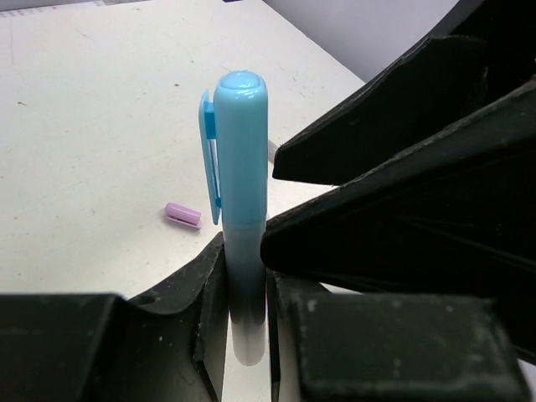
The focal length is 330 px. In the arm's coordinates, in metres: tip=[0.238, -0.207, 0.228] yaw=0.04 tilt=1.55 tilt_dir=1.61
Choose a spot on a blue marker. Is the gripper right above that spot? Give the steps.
Blue marker: pixel (233, 123)
Going straight down, the gripper lands at: (184, 354)
Offset right in the image ≈ -0.026 m, after correcting for the viewing angle (in raw pixels, the point is right of the landing spot)
Offset up in the image ≈ -0.013 m, after correcting for the viewing angle (in raw pixels, the point is above the landing spot)
Image right, in the arm's axes = (cos(yaw), sin(yaw)) = (cos(0.04), sin(0.04)) = (0.999, 0.040)
Image up, in the arm's axes = (-sin(yaw), cos(yaw)) = (-0.040, 0.999)
Move = offset right × image right + offset up × image up = -0.026 × (0.999, 0.040) + (-0.013) × (-0.040, 0.999) = (-0.025, -0.014) m
Target = tip + move = (0.238, -0.207) + (-0.025, -0.014) = (0.213, -0.221) m
Distance to move = √((-0.025)² + (-0.014)²) = 0.029 m
Lined up (within 0.02 m)? 0.029 ≥ 0.02, so no
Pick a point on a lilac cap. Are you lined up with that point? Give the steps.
Lilac cap: pixel (179, 213)
Going straight down, the gripper lands at: (184, 354)
Offset right in the image ≈ -0.029 m
Offset up in the image ≈ 0.138 m
Image right, in the arm's axes = (cos(yaw), sin(yaw)) = (cos(0.04), sin(0.04)) = (0.999, 0.040)
Image up, in the arm's axes = (-sin(yaw), cos(yaw)) = (-0.040, 0.999)
Move = offset right × image right + offset up × image up = -0.029 × (0.999, 0.040) + 0.138 × (-0.040, 0.999) = (-0.034, 0.137) m
Target = tip + move = (0.238, -0.207) + (-0.034, 0.137) = (0.204, -0.070) m
Distance to move = √((-0.034)² + 0.137²) = 0.141 m
Lined up (within 0.02 m)? 0.141 ≥ 0.02, so no
